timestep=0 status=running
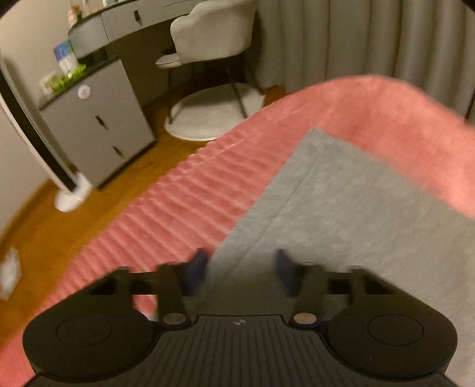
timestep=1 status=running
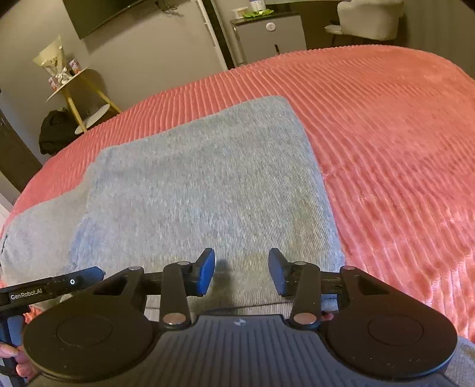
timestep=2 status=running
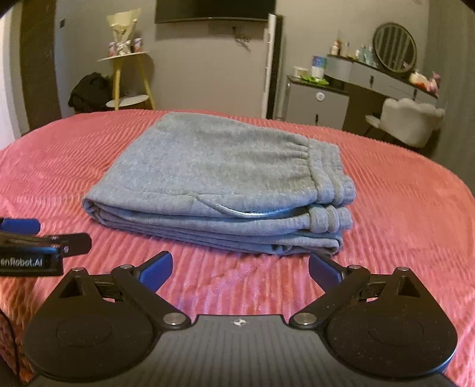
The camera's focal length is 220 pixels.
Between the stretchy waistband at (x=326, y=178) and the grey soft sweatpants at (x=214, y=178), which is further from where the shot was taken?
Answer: grey soft sweatpants
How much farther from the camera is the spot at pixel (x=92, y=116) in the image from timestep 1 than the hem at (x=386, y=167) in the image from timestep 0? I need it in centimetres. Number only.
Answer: 134.9
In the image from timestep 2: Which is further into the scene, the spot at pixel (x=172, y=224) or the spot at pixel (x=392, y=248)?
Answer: spot at pixel (x=392, y=248)
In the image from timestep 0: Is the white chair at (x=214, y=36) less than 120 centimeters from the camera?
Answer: Yep.
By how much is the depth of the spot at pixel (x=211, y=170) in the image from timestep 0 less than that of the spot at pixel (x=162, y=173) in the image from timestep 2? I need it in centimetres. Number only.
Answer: 3.7
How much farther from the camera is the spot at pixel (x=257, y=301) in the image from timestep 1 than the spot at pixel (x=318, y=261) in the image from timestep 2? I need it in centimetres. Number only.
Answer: 2.1
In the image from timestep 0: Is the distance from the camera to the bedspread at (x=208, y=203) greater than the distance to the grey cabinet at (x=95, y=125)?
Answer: Nope.
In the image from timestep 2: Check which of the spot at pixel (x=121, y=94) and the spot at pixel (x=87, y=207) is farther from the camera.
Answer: spot at pixel (x=121, y=94)
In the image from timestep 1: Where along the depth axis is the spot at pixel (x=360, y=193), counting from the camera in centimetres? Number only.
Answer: 19.0
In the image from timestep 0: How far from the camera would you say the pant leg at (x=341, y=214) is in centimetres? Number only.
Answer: 15.4
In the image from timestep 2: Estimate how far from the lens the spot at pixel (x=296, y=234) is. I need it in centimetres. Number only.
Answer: 20.0
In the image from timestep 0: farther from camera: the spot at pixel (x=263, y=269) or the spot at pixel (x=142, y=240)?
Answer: spot at pixel (x=142, y=240)
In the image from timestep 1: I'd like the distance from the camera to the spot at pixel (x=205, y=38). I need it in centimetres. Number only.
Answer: 141.5
